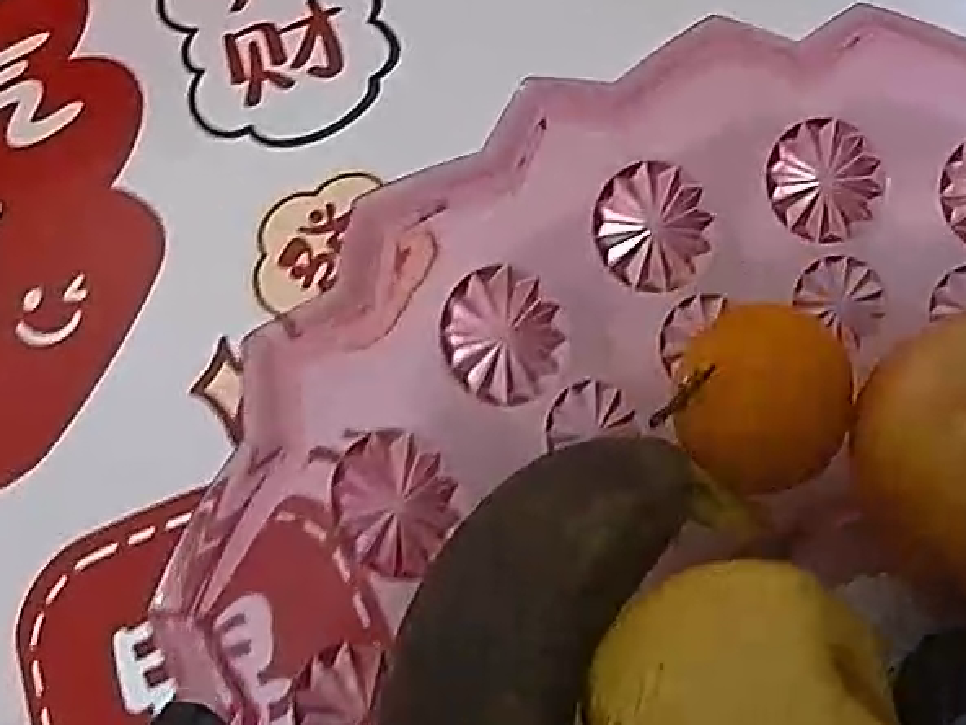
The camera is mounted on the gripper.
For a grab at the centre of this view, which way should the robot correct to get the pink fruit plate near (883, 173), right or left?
Right

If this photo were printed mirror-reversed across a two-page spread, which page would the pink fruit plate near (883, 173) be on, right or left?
Left

